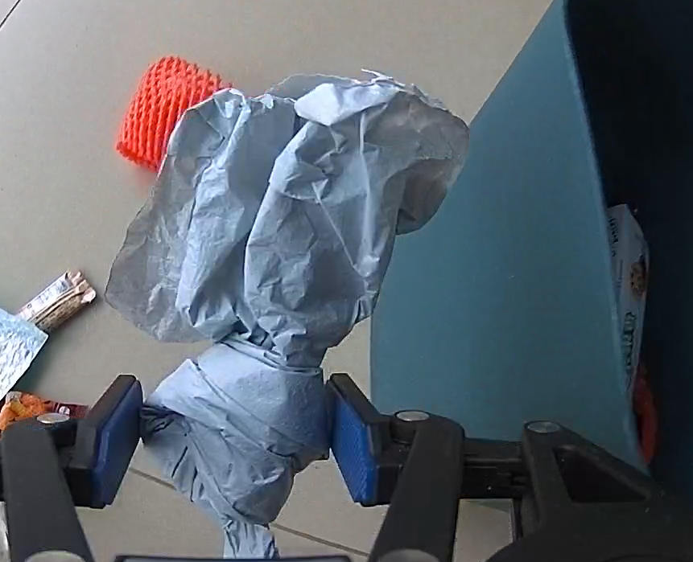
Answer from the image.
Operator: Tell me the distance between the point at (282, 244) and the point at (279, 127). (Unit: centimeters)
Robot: It comes to 2.3 centimeters.
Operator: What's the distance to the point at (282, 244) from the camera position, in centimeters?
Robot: 11.3 centimeters or so.
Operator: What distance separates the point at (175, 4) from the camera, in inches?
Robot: I'd estimate 19.2 inches.
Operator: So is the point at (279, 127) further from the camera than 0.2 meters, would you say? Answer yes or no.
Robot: no
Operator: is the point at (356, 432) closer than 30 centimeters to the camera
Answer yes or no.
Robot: yes
